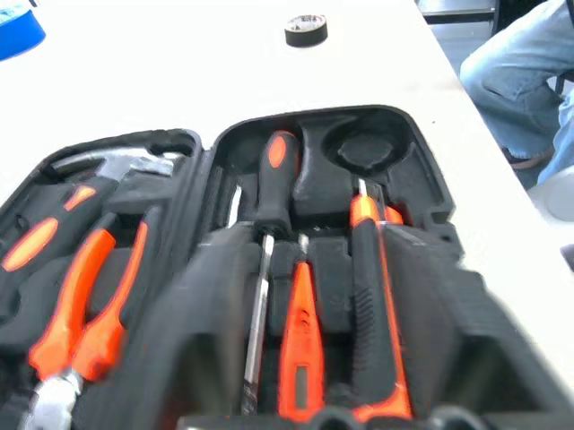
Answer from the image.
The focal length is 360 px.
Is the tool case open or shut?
open

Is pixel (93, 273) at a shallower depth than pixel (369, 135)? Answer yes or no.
yes

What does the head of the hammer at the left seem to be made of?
metal

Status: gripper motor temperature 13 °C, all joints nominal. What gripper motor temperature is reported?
13 °C

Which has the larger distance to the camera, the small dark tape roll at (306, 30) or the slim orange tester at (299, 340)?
the small dark tape roll

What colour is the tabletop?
white

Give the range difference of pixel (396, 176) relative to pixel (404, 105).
approx. -0.083 m

